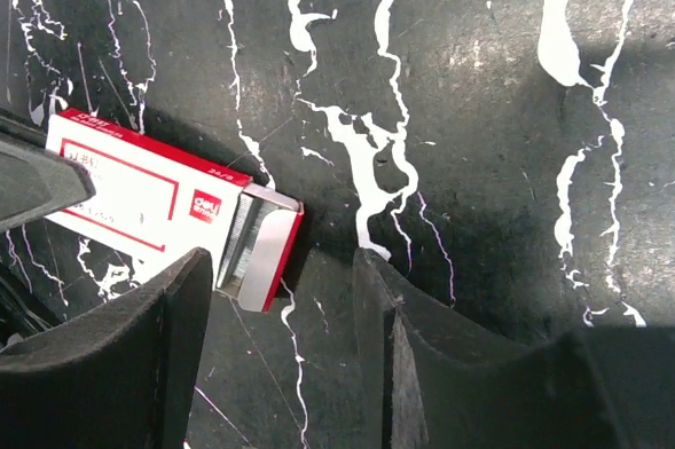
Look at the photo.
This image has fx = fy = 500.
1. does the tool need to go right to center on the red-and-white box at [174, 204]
No
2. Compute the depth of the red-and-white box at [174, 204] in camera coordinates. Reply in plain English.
From where the picture was taken, the red-and-white box at [174, 204] is about 0.161 m away.
